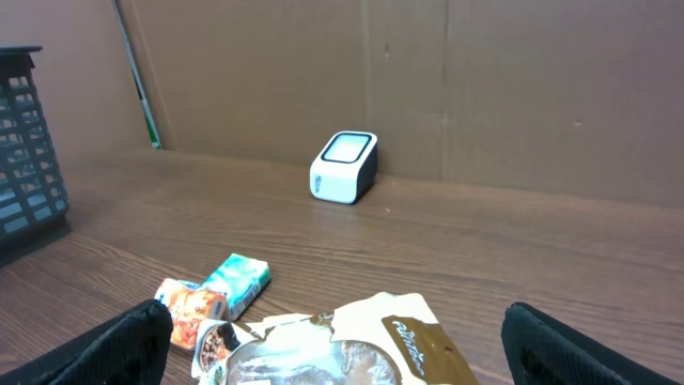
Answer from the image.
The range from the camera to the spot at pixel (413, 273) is 15.8in.
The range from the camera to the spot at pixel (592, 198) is 20.6in.
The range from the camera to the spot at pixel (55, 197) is 20.7in.
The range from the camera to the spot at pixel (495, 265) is 15.8in.
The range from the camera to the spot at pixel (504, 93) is 20.9in.
